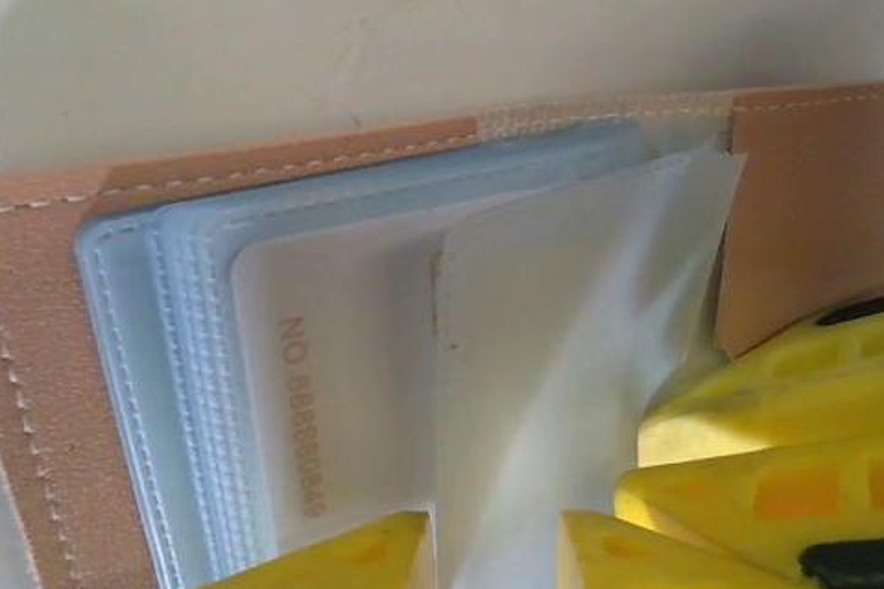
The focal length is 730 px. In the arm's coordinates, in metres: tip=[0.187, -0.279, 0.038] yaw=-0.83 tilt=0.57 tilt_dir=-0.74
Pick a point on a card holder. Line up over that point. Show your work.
Card holder: pixel (851, 204)
Spot straight below the gripper: (457, 506)
Offset right in the image: about 0.078 m
Offset up in the image: about 0.030 m
Image right, in the arm's axes = (cos(yaw), sin(yaw)) = (cos(-0.83), sin(-0.83)) = (0.675, -0.738)
Image up, in the arm's axes = (-sin(yaw), cos(yaw)) = (0.738, 0.675)
Move = offset right * image right + offset up * image up = 0.078 * (0.675, -0.738) + 0.030 * (0.738, 0.675) = (0.075, -0.037) m
New position = tip + move = (0.187, -0.279) + (0.075, -0.037) = (0.262, -0.316) m
Distance to move = sqrt(0.075^2 + (-0.037)^2) = 0.084 m
Already lined up (within 0.02 m)? 0.084 >= 0.02, so no
